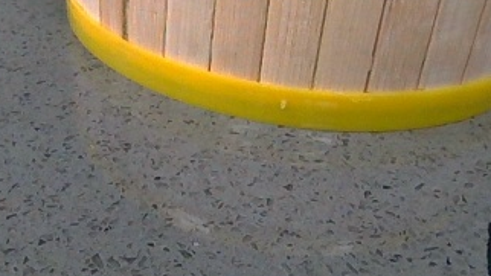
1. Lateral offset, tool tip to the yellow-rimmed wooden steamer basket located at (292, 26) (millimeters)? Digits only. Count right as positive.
29
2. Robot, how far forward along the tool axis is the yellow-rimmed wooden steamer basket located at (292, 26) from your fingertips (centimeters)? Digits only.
10.6
